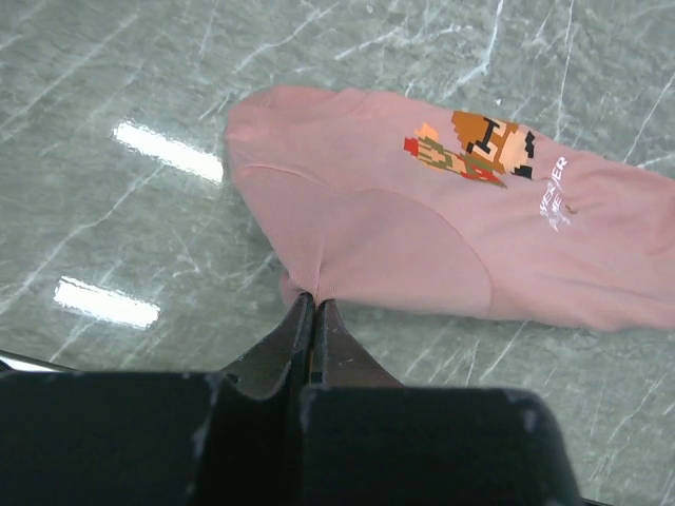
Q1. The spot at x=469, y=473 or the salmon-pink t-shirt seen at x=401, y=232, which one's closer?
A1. The spot at x=469, y=473.

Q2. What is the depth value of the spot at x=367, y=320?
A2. ~44 centimetres.

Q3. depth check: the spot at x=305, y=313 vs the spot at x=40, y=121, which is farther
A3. The spot at x=40, y=121.

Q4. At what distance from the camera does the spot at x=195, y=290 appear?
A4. ~39 centimetres.

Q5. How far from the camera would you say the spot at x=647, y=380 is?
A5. ~56 centimetres.

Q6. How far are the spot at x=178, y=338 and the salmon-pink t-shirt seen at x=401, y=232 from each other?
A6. ~23 centimetres.

